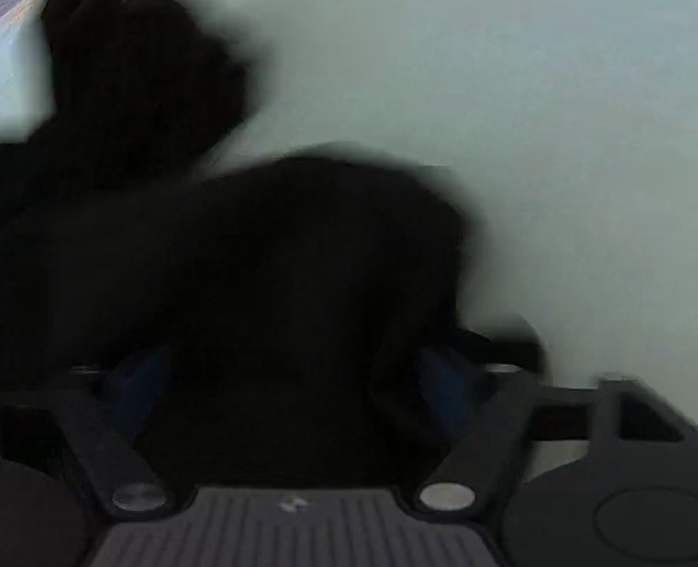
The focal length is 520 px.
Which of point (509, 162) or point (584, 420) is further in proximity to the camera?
point (509, 162)

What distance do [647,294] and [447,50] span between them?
0.146 meters

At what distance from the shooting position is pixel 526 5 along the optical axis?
21.8cm

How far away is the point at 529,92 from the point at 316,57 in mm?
120

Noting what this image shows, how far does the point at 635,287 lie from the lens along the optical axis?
0.145 meters

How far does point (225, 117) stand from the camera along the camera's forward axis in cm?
24.5

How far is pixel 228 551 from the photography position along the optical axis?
5.3 centimetres

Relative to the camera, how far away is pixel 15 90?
1.486 ft

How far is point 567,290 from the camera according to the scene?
15.4cm

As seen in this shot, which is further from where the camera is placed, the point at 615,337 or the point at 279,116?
the point at 279,116

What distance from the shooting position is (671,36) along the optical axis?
0.178m

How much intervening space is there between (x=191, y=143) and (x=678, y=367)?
0.730ft

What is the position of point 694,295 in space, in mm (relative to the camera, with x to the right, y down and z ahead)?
(108, 7, 135)

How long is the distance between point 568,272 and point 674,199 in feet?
0.156

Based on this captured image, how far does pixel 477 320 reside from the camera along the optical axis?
0.526 feet

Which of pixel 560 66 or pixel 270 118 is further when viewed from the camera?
pixel 270 118

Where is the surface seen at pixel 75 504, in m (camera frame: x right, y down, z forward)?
(-0.033, 0.029, 0.053)

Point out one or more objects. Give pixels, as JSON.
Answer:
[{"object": "black garment", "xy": [190, 254]}]
